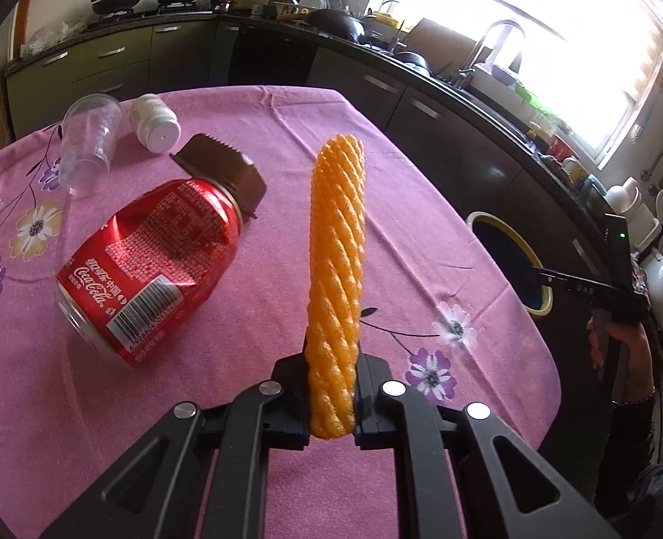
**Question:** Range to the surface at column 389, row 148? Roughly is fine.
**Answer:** Roughly 0.38 m.

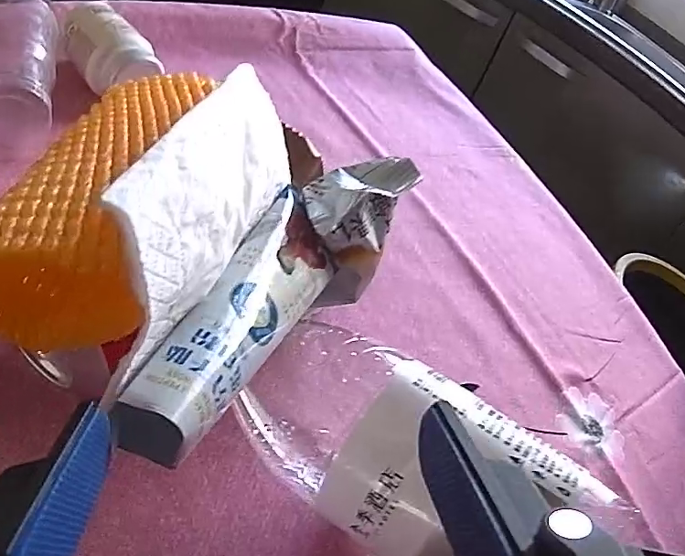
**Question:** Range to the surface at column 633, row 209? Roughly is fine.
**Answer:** Roughly 0.78 m.

